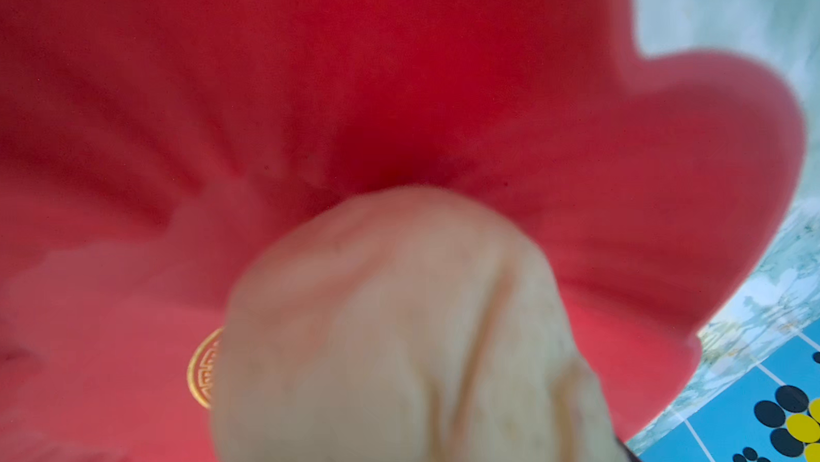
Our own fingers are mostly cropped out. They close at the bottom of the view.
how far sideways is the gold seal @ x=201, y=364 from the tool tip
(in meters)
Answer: The lateral shift required before the jaws line up with the gold seal @ x=201, y=364 is 0.070 m left.
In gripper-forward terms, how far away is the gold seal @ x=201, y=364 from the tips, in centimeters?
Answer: The fingertips would draw level with the gold seal @ x=201, y=364 after a forward move of 1.5 cm.
